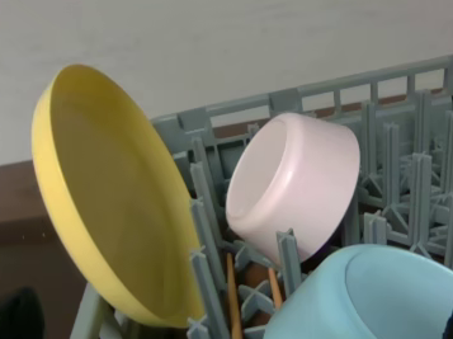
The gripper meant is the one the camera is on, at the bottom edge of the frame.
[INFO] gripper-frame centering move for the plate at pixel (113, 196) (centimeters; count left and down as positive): [9, 5]
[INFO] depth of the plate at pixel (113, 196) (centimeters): 27
